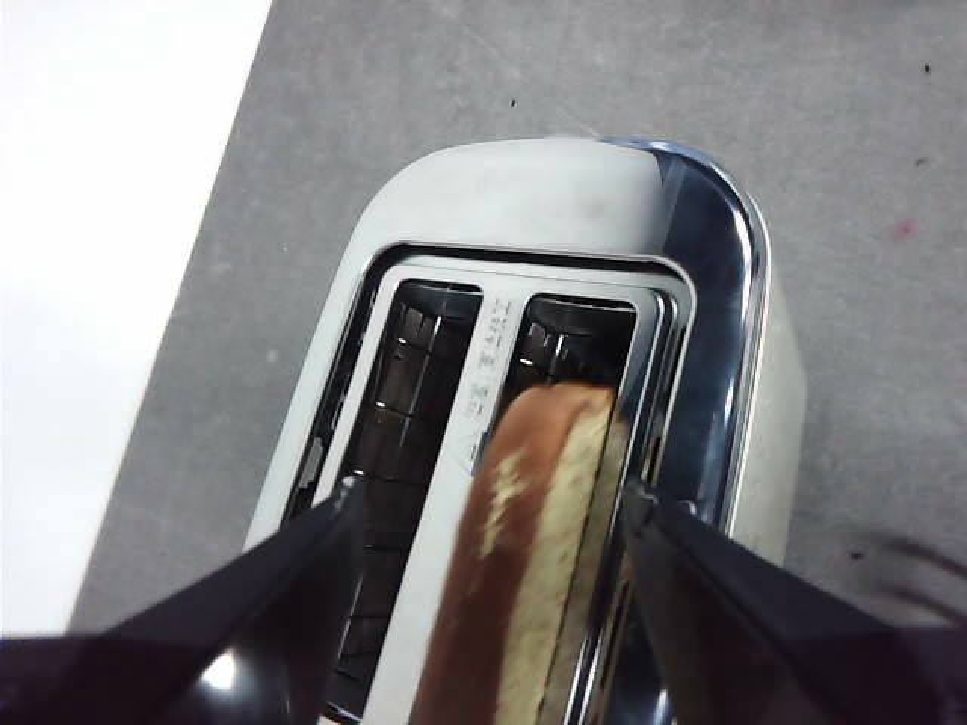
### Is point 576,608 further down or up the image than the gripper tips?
down

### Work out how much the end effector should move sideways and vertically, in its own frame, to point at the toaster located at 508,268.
right 0.5 cm / up 2.1 cm

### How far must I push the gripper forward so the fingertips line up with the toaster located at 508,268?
roughly 11.1 cm

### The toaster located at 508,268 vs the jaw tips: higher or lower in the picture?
higher

